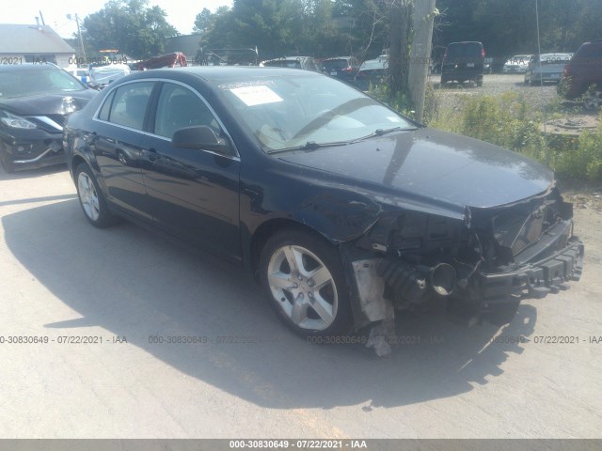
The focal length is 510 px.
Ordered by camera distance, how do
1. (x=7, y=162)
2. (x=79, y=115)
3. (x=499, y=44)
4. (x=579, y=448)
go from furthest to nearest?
(x=499, y=44) > (x=7, y=162) > (x=79, y=115) > (x=579, y=448)

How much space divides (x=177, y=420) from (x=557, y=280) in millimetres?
2361

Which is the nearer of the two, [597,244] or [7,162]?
[597,244]

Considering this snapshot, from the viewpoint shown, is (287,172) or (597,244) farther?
(597,244)

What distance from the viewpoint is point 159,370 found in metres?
3.28

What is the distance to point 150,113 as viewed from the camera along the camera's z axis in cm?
456

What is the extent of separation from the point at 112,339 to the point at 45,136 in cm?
605

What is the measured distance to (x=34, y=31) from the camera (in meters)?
60.3

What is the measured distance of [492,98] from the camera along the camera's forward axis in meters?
7.91

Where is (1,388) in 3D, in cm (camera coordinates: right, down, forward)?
(-186, 101, 317)

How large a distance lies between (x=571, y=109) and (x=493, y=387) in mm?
10633

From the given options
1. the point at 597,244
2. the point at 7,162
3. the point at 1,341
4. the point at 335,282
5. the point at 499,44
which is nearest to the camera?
the point at 335,282

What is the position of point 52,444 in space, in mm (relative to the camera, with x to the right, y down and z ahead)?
(-1320, 1165, 2705)

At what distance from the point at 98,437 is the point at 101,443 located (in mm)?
56

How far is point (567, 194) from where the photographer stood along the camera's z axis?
6.16m

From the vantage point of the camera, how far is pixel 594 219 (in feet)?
17.8

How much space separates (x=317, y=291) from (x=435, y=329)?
0.93 meters

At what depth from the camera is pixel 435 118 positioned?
29.2 ft

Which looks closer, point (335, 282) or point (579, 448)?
point (579, 448)

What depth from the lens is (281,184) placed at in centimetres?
334

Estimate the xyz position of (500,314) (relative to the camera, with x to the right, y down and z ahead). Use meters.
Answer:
(1.20, 0.53, 3.07)

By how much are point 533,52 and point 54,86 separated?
38927 mm

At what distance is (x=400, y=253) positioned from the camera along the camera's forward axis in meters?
2.91
